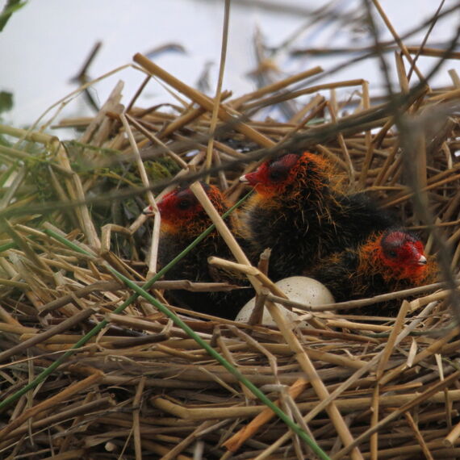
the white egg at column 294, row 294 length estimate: 0.048 m
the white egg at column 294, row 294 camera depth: 0.505 m
